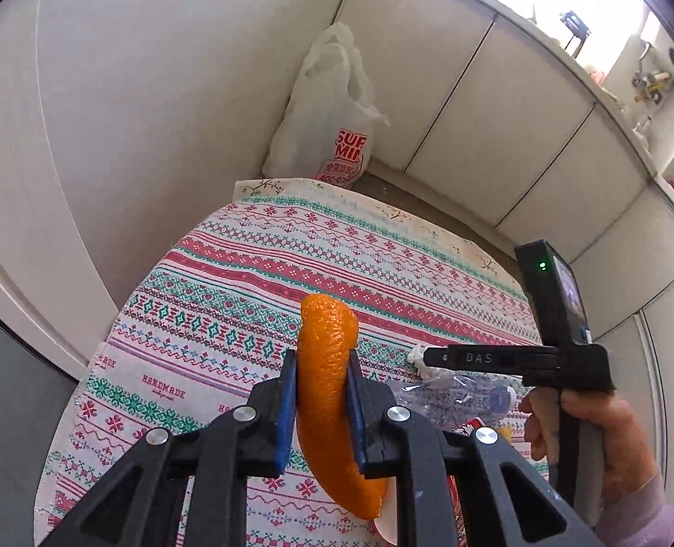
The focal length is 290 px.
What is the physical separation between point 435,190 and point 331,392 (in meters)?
0.962

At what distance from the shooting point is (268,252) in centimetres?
32.1

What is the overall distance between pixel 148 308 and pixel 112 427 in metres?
0.117

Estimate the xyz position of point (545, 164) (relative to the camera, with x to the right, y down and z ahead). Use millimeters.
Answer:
(678, -362, 704)

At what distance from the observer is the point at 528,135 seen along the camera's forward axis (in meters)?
0.663

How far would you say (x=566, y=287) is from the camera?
0.495 ft

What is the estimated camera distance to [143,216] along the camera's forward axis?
352 millimetres

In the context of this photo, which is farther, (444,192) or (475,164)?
(444,192)

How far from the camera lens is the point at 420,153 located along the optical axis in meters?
0.843

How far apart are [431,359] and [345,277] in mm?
142

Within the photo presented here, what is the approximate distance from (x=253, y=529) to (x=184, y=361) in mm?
154

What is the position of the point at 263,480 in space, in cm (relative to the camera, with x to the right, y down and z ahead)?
(-5.7, 16.4, 18.0)

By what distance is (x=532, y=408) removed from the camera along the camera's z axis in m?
0.161

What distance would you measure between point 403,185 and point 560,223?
24.51 inches

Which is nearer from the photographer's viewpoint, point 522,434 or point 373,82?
point 522,434

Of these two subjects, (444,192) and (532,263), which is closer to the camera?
(532,263)

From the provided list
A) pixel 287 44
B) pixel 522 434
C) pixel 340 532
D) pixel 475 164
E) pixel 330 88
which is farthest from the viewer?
pixel 475 164

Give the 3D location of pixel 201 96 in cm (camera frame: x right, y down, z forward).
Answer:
(-19.9, -27.1, 33.9)

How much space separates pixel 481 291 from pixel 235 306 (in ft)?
1.169

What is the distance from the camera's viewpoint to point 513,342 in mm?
376

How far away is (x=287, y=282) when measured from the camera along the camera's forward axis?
0.300m

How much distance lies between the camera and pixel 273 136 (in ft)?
2.294

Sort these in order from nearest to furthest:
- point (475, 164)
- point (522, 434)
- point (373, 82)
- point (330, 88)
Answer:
point (522, 434), point (330, 88), point (373, 82), point (475, 164)
